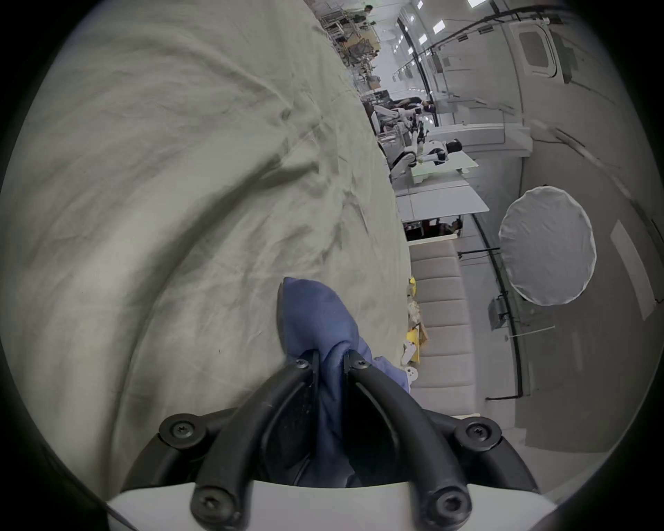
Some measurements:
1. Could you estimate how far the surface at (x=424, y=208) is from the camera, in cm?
It's 288.1 centimetres away.
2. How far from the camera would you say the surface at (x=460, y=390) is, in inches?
Somewhere near 27.0 inches.
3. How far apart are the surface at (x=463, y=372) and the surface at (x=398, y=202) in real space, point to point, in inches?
approx 123.4 inches
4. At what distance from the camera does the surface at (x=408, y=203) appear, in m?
Somewhere near 3.179 metres.
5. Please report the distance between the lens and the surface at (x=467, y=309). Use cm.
It's about 91.5 centimetres away.
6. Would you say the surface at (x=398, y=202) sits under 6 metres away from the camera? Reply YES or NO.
YES.
